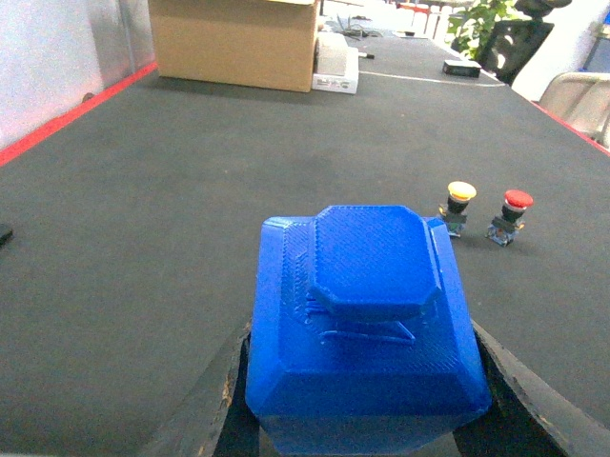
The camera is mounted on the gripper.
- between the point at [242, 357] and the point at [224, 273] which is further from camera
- The point at [224, 273].
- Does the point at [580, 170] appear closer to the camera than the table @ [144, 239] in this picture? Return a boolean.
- False
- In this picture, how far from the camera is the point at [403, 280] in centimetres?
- 6.7 centimeters.
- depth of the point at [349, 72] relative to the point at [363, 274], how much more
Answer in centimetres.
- 115.7 centimeters.
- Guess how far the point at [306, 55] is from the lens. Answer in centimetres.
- 109.1 centimeters.
